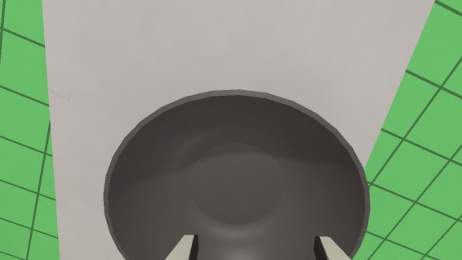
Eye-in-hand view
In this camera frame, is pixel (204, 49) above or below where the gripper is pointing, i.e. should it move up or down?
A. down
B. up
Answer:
B.
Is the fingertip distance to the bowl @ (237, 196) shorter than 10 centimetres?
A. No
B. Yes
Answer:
B.
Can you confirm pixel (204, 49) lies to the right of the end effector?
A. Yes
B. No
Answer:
B.
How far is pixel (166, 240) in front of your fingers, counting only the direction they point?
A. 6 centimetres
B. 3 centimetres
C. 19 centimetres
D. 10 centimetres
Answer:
A.
